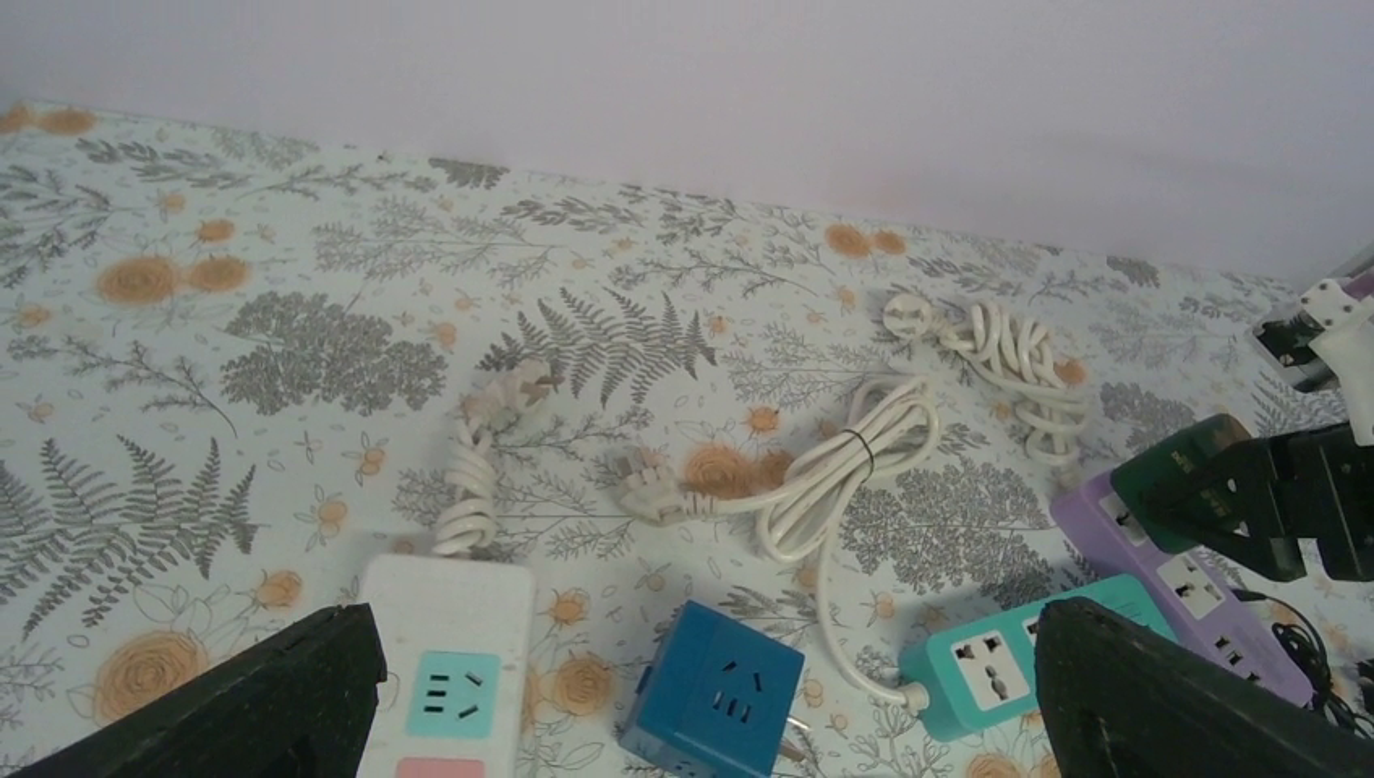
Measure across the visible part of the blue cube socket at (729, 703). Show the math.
Physical size ≈ 6.3 cm
Endpoints: (643, 674), (784, 722)
Size in the image = √((784 - 643)² + (722 - 674)²) = 149 px
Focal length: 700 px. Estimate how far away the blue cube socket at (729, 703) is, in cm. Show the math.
Depth = focal length × physical size / size in the image = 700 × 6.3 / 149 = 29.6 cm
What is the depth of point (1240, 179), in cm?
59.8
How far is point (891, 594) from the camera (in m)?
0.407
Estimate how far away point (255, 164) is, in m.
0.488
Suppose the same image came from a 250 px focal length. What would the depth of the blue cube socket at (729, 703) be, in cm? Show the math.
Depth = focal length × physical size / size in the image = 250 × 6.3 / 149 = 10.6 cm
